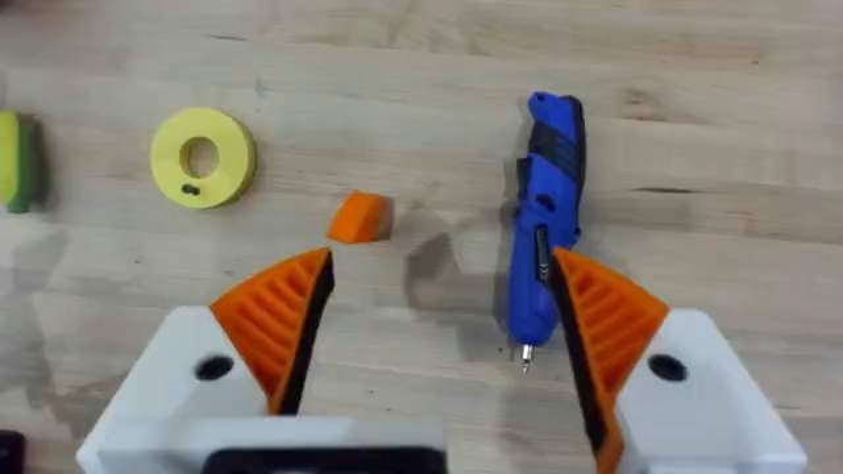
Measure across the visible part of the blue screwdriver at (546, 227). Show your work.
Real size: about 19.4 cm
Opposite edges: (538, 345), (556, 96)
Size in pixels = sqrt((556 - 538)^2 + (345 - 96)^2) = 250 px
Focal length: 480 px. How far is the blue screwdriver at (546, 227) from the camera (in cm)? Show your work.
Depth = focal length * real size / size in pixels = 480 * 19.4 / 250 = 37.2 cm
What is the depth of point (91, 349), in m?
0.441
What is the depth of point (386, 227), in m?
0.421
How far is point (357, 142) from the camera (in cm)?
42.3
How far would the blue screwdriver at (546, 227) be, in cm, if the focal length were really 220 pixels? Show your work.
Depth = focal length * real size / size in pixels = 220 * 19.4 / 250 = 17.1 cm
